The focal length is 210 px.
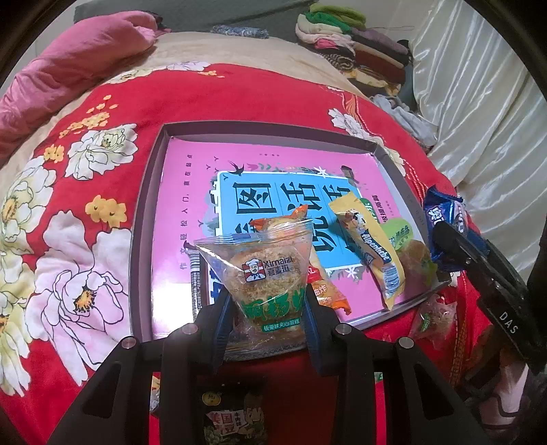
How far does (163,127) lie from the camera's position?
0.19 m

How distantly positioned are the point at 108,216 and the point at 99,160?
8.0 centimetres

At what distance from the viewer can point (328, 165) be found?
253 millimetres

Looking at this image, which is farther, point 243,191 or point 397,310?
point 243,191

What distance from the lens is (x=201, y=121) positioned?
0.20 m

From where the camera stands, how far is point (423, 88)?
103.3cm

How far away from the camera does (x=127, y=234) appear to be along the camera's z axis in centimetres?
14.4

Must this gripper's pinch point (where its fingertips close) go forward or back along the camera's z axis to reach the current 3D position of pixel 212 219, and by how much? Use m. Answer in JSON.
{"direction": "forward", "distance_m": 0.048}

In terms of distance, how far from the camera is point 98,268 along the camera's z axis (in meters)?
0.14

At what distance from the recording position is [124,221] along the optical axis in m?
0.15

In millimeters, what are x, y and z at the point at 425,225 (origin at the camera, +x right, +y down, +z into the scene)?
(197, -12, 214)

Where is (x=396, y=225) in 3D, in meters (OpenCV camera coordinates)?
(0.142, -0.010, 0.206)

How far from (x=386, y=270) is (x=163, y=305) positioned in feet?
0.61

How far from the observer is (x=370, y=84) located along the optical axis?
3.820 ft

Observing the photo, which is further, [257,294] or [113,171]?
[113,171]

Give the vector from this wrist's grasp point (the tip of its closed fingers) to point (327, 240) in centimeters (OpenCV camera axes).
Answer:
(5.5, -2.9, 6.4)

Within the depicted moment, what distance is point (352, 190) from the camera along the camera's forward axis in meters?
0.24

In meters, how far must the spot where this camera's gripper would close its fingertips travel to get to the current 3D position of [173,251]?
0.08

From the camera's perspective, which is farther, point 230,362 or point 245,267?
point 230,362

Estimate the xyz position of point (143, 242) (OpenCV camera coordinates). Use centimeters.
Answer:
(-9.5, 0.6, 13.9)

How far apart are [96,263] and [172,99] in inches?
10.99

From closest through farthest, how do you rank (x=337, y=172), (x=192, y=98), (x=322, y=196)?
(x=322, y=196) → (x=337, y=172) → (x=192, y=98)

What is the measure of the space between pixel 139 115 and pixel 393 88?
5.974 ft

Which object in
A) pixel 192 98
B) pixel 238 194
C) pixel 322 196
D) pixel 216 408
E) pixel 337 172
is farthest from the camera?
pixel 192 98

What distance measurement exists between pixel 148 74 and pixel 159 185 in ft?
1.25

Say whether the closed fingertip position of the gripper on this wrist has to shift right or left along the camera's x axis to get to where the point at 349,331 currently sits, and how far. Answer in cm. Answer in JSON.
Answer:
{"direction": "right", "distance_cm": 3.2}

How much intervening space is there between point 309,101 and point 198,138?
0.915 ft
